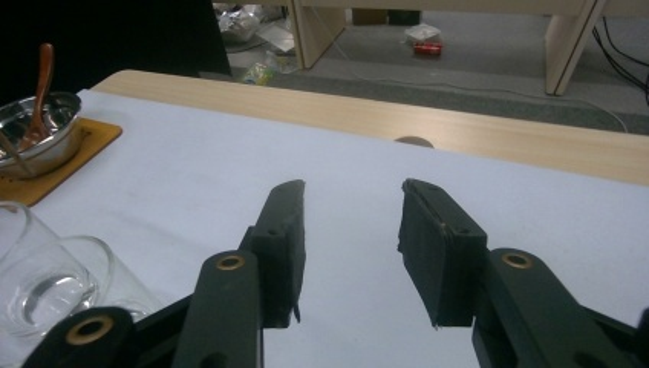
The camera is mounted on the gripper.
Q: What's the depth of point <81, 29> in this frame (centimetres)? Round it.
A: ~109 cm
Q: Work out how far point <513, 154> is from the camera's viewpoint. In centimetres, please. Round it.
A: ~34 cm
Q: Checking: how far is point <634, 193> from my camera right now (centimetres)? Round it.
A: ~27 cm
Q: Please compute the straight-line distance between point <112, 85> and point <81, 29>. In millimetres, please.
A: ~760 mm
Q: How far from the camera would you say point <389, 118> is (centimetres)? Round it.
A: ~41 cm
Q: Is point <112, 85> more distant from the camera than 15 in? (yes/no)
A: Yes
